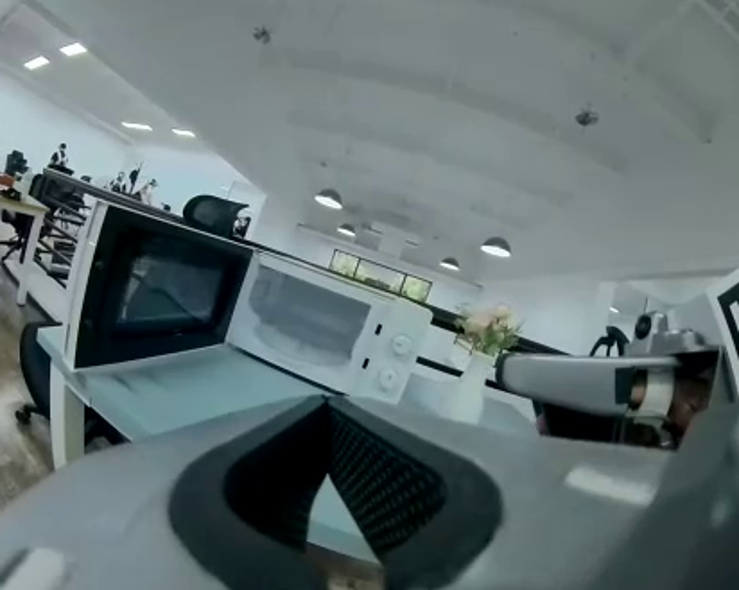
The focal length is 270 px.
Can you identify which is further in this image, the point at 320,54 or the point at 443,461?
the point at 320,54

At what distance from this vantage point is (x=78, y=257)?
21.9cm

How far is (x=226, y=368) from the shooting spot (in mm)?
498

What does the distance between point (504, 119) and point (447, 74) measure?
87.2 cm

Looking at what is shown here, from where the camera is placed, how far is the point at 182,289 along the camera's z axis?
0.40 metres

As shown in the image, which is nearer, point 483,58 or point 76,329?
point 76,329

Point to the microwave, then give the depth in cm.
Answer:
(323, 323), 57.9 cm

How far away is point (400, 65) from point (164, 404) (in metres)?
3.33

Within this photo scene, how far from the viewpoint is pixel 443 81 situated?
2.42 meters

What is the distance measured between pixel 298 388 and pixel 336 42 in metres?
3.20

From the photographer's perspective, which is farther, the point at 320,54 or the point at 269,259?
the point at 320,54

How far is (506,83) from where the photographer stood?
2221mm

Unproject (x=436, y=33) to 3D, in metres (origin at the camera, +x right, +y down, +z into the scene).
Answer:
(0.737, -2.400, 1.872)

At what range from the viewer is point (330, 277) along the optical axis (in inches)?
22.36

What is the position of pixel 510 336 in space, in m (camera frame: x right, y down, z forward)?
(0.327, 0.099, 0.616)

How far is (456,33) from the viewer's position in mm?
1825

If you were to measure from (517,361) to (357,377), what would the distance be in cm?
45.7

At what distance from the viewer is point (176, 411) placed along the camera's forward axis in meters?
0.31
